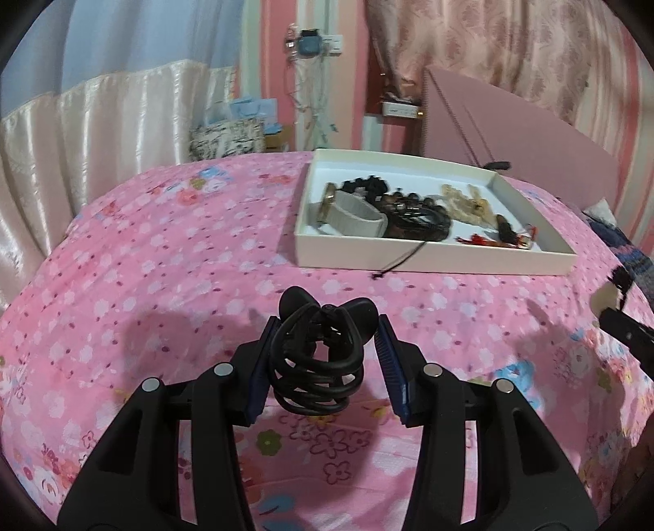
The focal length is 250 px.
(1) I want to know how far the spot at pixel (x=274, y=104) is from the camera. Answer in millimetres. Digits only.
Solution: 892
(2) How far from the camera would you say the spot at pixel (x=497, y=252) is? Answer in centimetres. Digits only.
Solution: 19.3
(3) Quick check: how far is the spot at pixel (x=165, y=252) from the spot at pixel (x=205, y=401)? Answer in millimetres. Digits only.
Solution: 209
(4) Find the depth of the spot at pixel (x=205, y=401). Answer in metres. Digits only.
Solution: 0.058
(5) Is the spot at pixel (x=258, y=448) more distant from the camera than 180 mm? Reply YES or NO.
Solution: NO
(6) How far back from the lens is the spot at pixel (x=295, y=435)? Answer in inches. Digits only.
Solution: 4.3
